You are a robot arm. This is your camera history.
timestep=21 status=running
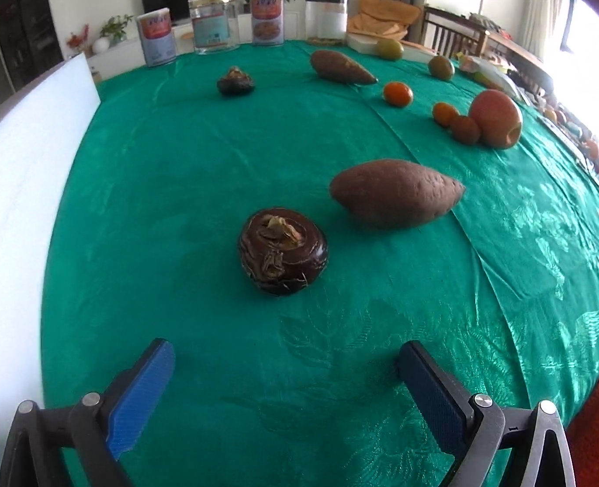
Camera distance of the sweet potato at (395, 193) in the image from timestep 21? approx. 12.8 centimetres
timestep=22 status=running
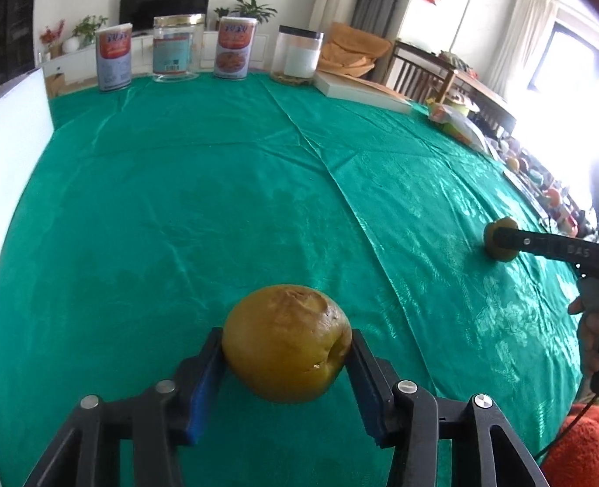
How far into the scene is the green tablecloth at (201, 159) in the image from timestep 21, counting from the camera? approx. 18.6 centimetres
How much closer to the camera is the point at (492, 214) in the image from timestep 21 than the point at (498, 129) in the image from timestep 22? 208.3 centimetres
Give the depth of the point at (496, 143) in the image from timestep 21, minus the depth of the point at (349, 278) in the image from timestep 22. 4.1 centimetres
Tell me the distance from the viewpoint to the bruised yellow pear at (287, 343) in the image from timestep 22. approx. 8.2 centimetres
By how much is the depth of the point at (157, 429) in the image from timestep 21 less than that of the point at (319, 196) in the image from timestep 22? 14.0 centimetres
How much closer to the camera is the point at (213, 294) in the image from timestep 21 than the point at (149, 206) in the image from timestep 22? 5.0 centimetres
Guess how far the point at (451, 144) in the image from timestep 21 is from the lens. approx. 22.2 centimetres
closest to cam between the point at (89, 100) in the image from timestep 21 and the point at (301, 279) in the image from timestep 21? the point at (301, 279) in the image from timestep 21
